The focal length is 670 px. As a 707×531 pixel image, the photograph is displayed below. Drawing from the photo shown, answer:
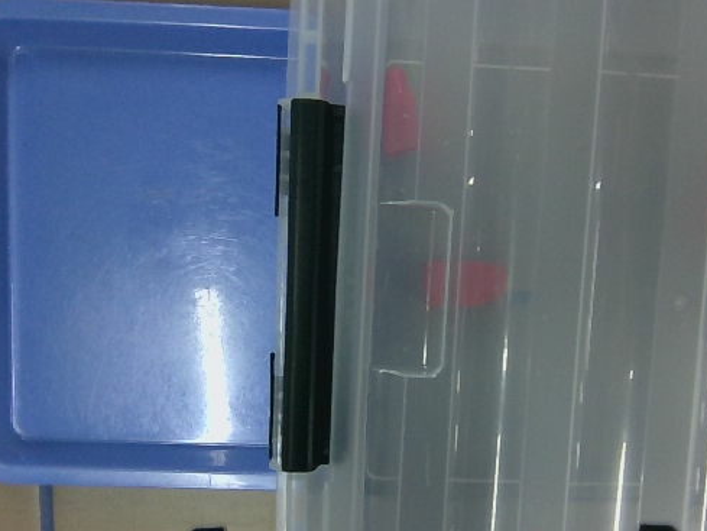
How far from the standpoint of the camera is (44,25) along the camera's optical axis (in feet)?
1.54

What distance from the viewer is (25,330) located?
0.50 metres

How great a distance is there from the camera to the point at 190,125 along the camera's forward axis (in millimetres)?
490

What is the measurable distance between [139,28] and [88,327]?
214 mm

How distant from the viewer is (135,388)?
49.8 centimetres

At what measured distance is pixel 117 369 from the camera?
0.50 meters

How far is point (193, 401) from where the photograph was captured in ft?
1.63

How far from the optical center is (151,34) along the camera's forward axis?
1.555ft

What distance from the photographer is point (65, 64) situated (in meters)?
0.49

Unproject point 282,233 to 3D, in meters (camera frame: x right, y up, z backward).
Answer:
(-0.034, 0.015, -0.326)

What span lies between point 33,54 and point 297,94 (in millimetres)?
270

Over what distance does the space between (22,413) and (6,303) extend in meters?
0.08

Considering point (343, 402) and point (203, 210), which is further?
point (203, 210)

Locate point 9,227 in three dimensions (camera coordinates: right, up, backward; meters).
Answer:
(-0.247, 0.027, -0.493)

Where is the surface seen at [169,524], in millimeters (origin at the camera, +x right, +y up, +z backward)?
(-138, -195, -504)

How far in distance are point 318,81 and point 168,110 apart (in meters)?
0.21

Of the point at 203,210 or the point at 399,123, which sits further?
the point at 203,210

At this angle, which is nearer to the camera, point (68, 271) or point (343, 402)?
point (343, 402)

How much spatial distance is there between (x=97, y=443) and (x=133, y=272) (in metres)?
0.13

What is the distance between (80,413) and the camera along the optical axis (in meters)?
0.50
